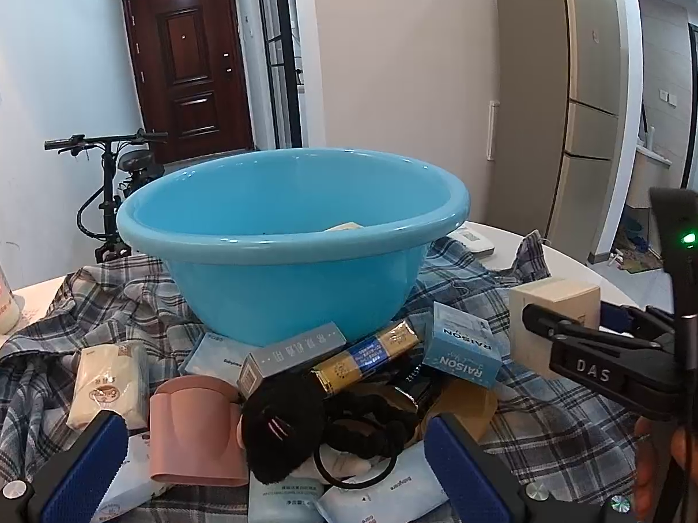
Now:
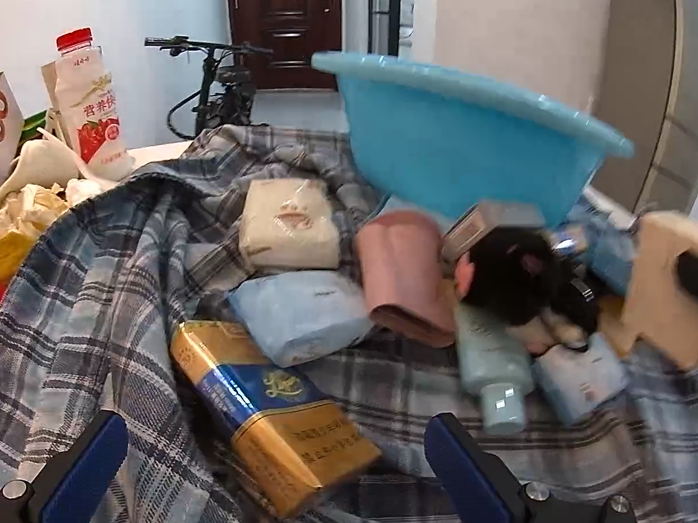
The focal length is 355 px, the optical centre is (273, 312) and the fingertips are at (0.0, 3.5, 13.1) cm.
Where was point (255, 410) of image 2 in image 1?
out of view
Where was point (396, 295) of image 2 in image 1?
[170, 463]
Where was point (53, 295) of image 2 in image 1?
out of view
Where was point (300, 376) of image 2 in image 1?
out of view
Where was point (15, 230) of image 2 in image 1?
out of view
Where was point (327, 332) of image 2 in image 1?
[119, 499]
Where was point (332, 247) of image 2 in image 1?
[134, 414]
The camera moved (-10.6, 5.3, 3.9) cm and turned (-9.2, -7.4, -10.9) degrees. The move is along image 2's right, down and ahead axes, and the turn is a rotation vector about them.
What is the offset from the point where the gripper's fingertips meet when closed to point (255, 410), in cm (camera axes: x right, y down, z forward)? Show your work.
In image 1: out of view, so can't triangulate
Depth ≈ 11.6 cm
Right of the camera = (x − centre x) × depth ÷ focal length = (255 − 273) × 11.6 ÷ 355 = -0.6 cm
Down from the camera = (y − centre y) × depth ÷ focal length = (410 − 312) × 11.6 ÷ 355 = 3.2 cm
From the fingertips = (right, down, depth) − fingertips = (-0.6, 3.2, 11.6) − (0.0, 3.5, 13.1) = (-0.6, -0.3, -1.5) cm
Is that point where the fingertips would close? yes
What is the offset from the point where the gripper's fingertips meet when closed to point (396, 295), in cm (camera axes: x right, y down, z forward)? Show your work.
In image 1: (170, 463)
Lens distortion: too large to triangulate
Depth ≈ 16.1 cm
Right of the camera ≈ 5.9 cm
Down from the camera ≈ -0.8 cm
From the fingertips = (right, down, depth) − fingertips = (5.9, -0.8, 16.1) − (0.0, 3.5, 13.1) = (5.9, -4.3, 3.0) cm
Is that point where the fingertips would close? no
